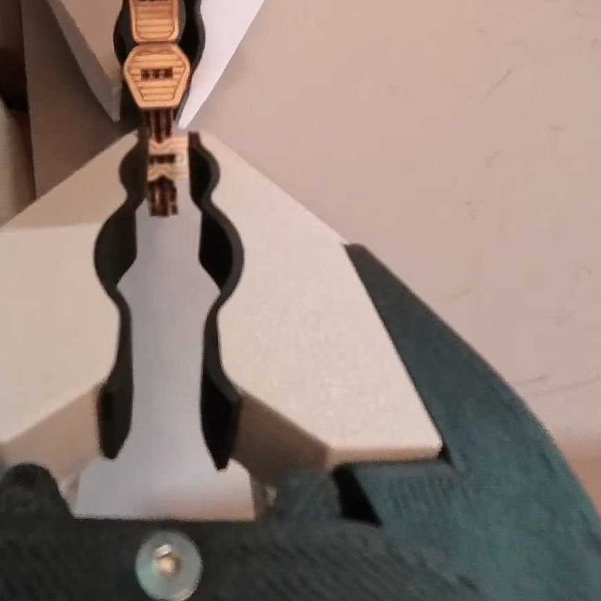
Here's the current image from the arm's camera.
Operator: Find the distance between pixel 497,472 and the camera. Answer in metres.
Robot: 0.073 m
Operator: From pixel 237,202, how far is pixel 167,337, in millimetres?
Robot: 110 mm
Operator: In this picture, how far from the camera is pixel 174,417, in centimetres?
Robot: 20.8 cm
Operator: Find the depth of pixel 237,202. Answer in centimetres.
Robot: 10.3 cm
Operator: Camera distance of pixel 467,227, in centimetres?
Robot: 23.1 cm
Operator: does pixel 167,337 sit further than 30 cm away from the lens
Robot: no
